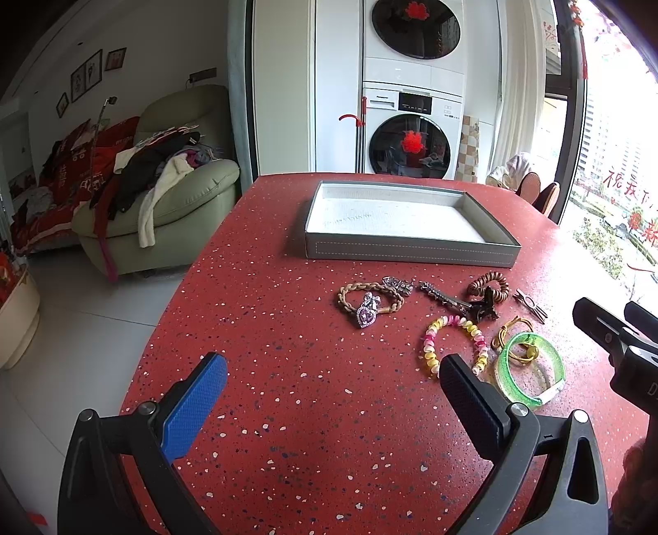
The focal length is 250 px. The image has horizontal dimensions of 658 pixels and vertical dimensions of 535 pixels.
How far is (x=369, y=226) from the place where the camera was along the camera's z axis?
36.3 centimetres

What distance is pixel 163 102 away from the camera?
3.619ft

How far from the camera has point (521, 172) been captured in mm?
898

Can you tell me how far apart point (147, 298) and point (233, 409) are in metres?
1.21

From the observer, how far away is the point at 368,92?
1.09 meters

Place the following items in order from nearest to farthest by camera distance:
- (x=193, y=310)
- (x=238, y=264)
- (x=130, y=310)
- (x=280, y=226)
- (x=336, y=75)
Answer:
(x=193, y=310), (x=238, y=264), (x=280, y=226), (x=130, y=310), (x=336, y=75)

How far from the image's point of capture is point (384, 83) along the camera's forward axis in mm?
1052

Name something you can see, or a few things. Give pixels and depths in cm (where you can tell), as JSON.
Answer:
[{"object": "pink-yellow bead bracelet", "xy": [452, 342]}, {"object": "green bangle", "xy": [530, 371]}, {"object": "empty grey tray", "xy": [411, 249], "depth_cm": 28.8}, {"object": "red speckled table", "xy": [288, 412], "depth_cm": 16.1}, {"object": "green sofa", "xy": [173, 198], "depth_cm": 85.9}, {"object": "heart charm", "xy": [369, 303], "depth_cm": 22.8}]

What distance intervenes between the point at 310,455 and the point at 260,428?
0.131 ft

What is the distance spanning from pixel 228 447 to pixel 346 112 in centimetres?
151.5

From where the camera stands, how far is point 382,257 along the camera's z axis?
298 mm

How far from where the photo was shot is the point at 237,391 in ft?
0.56

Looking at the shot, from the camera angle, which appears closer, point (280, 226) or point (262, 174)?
point (280, 226)

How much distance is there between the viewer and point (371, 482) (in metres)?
0.12

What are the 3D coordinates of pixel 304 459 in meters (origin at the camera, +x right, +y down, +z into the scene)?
(-0.017, 0.114, 0.133)

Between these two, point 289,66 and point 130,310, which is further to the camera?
point 130,310

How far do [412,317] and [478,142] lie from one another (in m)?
1.62

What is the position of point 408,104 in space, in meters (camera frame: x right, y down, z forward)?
(0.425, -0.981, 1.115)
